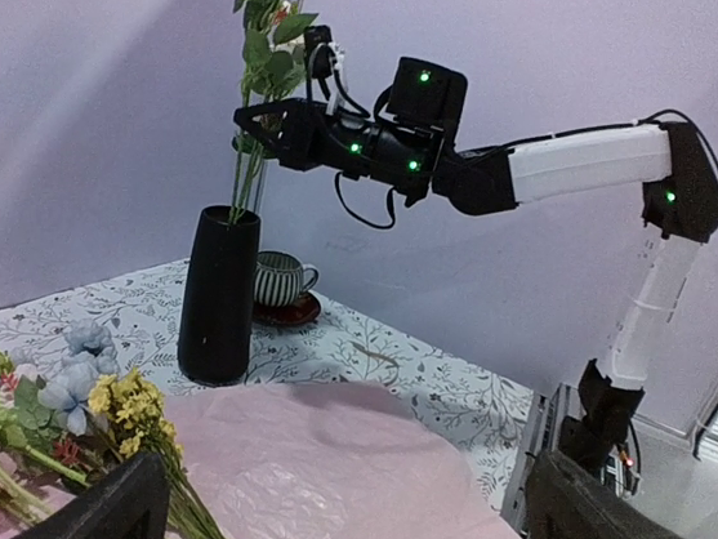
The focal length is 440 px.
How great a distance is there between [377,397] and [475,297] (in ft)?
0.99

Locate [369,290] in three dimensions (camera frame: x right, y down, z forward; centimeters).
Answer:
(2.1, 4.3, 88.3)

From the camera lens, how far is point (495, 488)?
0.46 metres

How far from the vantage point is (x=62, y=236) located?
1.876 feet

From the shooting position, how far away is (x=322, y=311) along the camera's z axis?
0.79 meters

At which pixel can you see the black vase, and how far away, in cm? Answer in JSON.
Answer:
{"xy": [218, 297], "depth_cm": 48.5}

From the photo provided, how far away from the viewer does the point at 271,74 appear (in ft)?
1.38

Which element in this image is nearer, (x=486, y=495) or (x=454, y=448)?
(x=486, y=495)

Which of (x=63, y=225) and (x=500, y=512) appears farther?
(x=63, y=225)

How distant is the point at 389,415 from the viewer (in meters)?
0.55

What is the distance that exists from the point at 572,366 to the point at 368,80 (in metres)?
0.65

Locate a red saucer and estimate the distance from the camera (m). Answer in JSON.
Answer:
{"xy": [297, 315], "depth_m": 0.722}

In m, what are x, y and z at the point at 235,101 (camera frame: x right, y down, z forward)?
(-0.243, -0.331, 0.799)

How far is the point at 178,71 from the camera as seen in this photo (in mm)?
646

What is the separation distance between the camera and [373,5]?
28.99 inches

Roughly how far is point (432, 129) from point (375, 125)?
0.180 feet

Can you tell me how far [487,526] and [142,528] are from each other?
0.43 meters

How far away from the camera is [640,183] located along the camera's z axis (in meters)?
0.61

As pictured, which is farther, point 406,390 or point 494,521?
point 406,390
